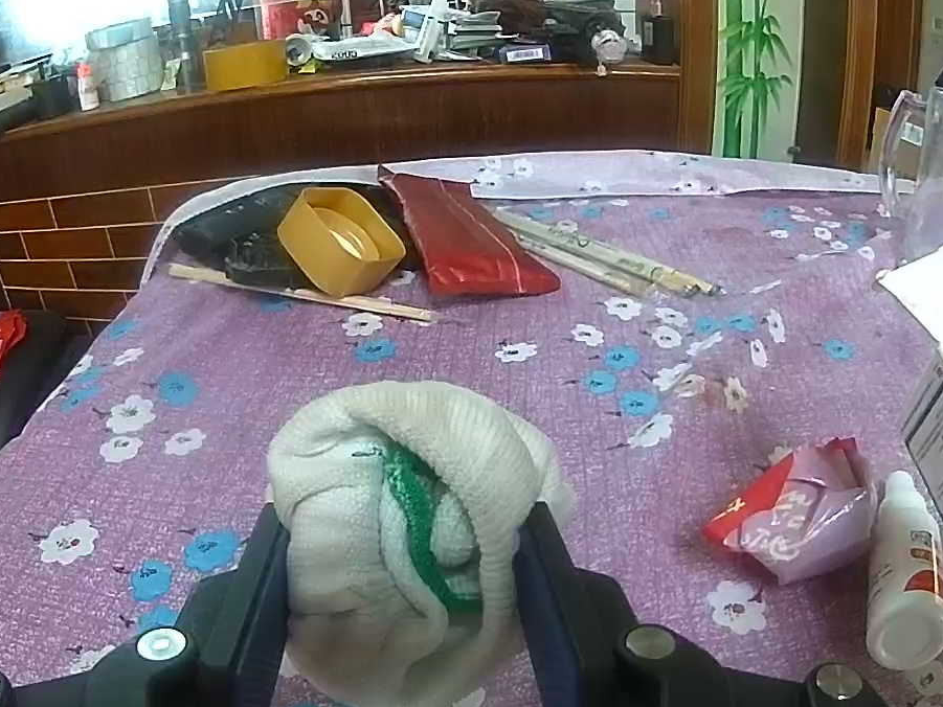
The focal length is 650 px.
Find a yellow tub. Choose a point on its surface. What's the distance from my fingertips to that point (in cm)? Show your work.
Where the fingertips would meet: pixel (405, 521), depth ~ 13.1 cm
Yellow tub: pixel (339, 242), depth ~ 39.7 cm
Ahead = object depth - fingertip depth = 39.7 - 13.1 = 26.6 cm
Right of the fingertips ~ -4.1 cm
Down from the fingertips ~ -10.4 cm
Distance = sqrt(ahead**2 + right**2 + down**2) = sqrt(26.6**2 + (-4.1)**2 + (-10.4)**2) = 28.9 cm
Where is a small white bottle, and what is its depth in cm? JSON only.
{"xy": [906, 576], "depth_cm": 14.9}
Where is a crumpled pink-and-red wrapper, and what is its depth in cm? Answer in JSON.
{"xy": [800, 514], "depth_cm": 17.4}
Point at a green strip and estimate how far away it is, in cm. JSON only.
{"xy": [419, 523], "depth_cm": 10.2}
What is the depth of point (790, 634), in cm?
17.1
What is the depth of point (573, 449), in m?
0.264
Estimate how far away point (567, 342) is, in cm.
33.5
